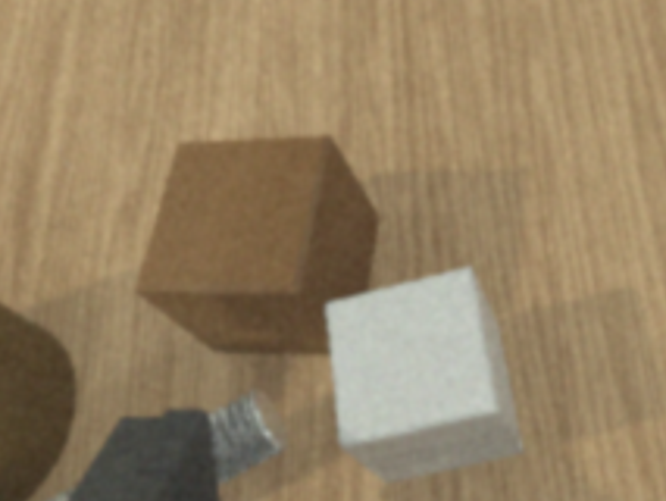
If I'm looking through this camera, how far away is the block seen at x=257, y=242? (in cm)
18.1 centimeters
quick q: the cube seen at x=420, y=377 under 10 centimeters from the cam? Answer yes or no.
no
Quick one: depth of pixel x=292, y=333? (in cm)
19.5 centimeters
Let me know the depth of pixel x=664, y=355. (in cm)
17.7 centimeters
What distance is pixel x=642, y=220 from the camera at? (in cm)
19.4 centimeters
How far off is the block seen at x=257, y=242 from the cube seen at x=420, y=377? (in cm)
4.6 centimeters
